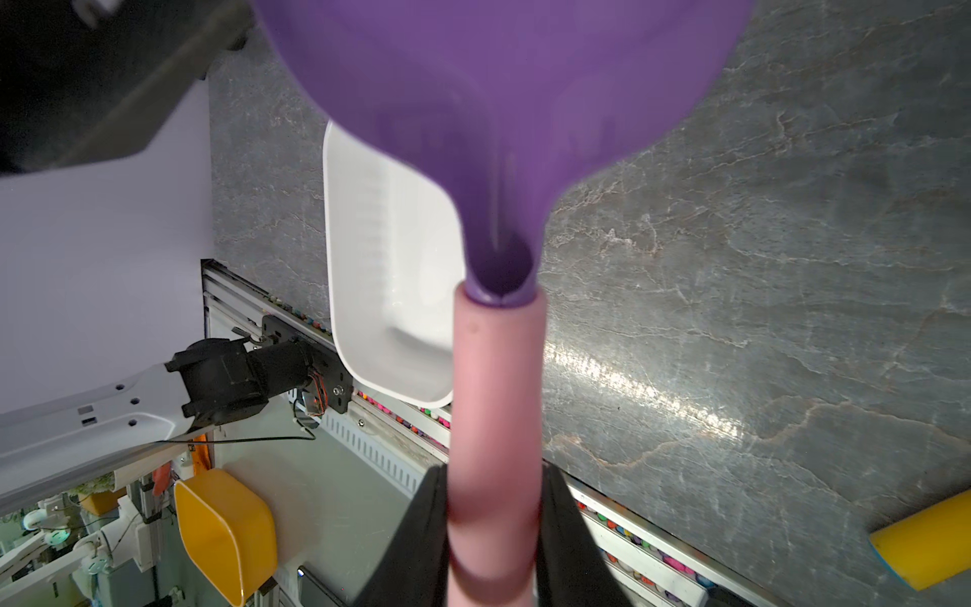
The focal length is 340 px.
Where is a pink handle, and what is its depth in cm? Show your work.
Pixel: (493, 525)
Edges: (450, 445), (541, 449)
Span in pixels = √((541 − 450)² + (449 − 445)²) = 91 px
True span ≈ 1.8 cm
Depth = focal length × true span / span in pixels = 340 × 1.8 / 91 = 6.7 cm
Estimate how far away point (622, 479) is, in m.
0.28
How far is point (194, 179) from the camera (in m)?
0.55
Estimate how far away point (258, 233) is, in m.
0.51
